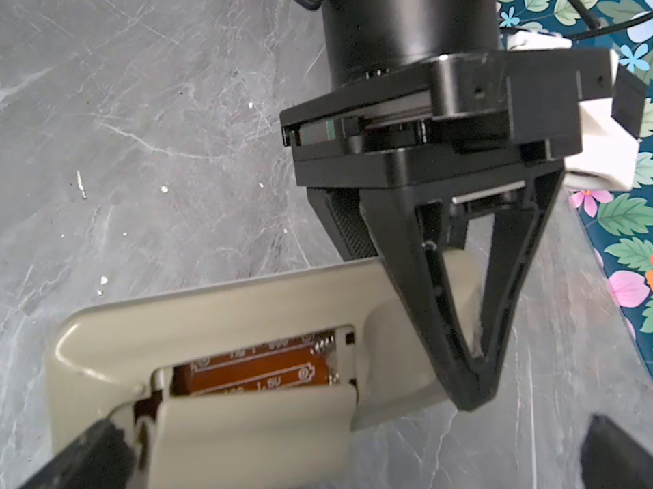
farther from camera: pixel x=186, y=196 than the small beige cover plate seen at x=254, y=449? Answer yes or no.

Yes.

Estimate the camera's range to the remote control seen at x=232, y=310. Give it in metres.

0.128 m.

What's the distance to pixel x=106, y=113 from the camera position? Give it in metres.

0.330 m.

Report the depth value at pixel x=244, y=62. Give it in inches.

15.7 in.

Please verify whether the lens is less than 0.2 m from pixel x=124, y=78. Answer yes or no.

No.

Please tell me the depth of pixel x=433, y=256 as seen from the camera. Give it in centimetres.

12.8 cm.

